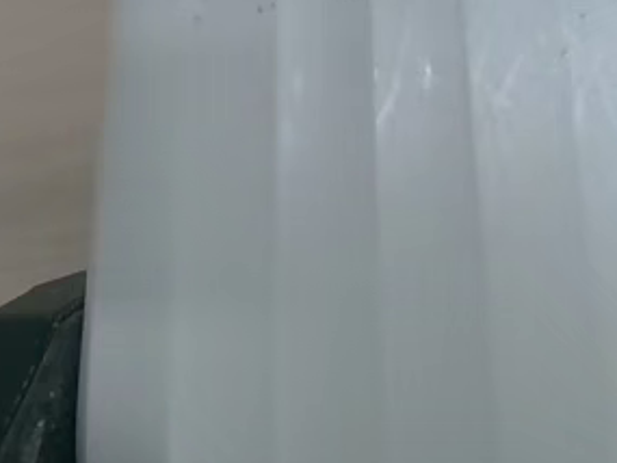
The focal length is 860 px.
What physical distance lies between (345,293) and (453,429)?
1.3cm

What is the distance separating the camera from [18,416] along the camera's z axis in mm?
68

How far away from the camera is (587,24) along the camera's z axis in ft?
0.226

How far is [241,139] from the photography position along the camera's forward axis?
0.070 meters

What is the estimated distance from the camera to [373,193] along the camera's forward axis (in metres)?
0.066

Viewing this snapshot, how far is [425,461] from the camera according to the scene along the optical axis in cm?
6.0

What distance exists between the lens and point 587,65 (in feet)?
0.222

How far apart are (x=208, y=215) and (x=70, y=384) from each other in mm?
20

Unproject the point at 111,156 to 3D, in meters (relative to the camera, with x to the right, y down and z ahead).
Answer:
(-0.017, -0.006, 0.075)

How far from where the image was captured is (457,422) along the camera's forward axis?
0.060m

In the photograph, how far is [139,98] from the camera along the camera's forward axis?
7.5 centimetres

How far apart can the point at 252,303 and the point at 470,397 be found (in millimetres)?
18

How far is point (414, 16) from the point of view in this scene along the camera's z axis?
71mm

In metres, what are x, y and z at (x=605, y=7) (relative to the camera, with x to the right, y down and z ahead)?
(0.025, -0.019, 0.069)

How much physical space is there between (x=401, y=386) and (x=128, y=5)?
0.140ft

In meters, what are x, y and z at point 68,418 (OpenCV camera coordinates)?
(-0.020, 0.016, 0.074)
